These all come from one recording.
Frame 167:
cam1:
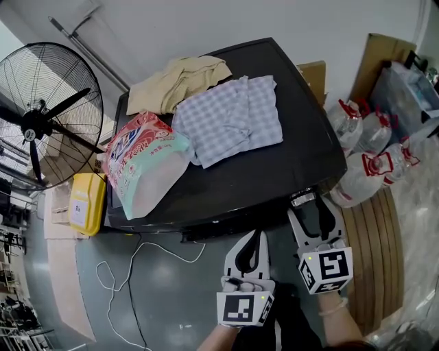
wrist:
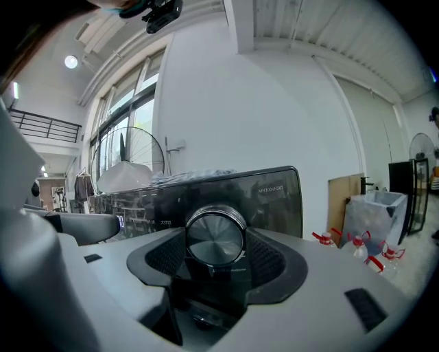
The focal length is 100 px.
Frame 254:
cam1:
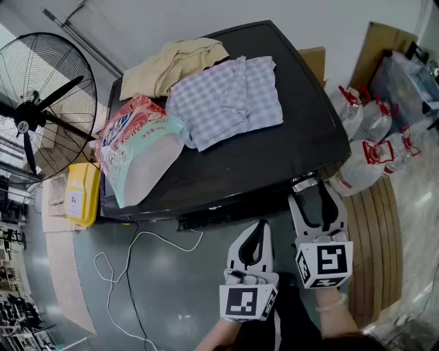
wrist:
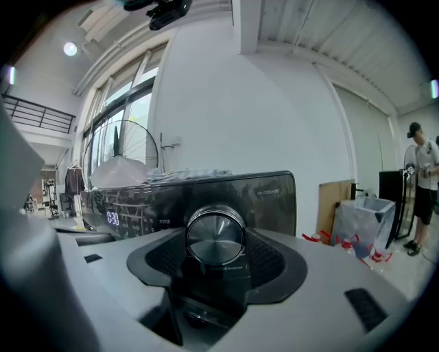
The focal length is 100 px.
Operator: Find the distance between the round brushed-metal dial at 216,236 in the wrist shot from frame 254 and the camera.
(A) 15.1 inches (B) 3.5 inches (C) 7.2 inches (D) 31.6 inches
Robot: B
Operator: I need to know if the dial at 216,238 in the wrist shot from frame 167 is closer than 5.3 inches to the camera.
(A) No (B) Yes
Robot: B
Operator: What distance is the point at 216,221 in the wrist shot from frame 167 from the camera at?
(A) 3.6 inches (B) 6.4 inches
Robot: A
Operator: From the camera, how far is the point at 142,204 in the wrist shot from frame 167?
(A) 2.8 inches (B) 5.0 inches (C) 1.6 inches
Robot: B
